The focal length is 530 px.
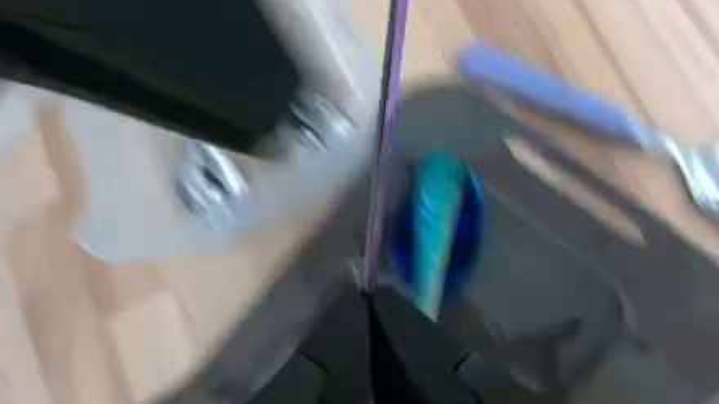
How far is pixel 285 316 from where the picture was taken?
27.3 centimetres

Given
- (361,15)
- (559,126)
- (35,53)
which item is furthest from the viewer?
(361,15)

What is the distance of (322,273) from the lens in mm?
273

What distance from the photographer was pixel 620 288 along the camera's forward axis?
0.25 metres

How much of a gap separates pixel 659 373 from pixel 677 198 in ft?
0.26

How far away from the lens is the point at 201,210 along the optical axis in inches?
11.37

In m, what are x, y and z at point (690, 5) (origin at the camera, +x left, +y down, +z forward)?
(-0.158, -0.094, 0.268)

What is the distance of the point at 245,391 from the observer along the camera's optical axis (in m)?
0.27

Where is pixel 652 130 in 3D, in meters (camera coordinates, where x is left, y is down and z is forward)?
(-0.138, -0.034, 0.261)

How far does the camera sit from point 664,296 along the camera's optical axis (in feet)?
0.82

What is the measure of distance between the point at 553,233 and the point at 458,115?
0.243 feet

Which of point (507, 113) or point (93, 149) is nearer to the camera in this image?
point (507, 113)

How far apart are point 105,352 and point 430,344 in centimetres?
26.5

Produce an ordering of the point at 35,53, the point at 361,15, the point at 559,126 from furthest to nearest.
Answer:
the point at 361,15 > the point at 559,126 > the point at 35,53

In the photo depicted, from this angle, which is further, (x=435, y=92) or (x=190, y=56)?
(x=435, y=92)

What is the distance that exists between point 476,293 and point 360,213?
70mm

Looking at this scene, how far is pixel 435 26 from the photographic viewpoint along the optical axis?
0.938 feet

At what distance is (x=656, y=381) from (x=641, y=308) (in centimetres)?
3.2

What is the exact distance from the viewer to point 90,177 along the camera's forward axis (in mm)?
305

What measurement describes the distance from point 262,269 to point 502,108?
0.486ft

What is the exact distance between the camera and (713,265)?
248mm

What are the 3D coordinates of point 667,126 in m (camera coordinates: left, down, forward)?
(-0.144, -0.035, 0.260)
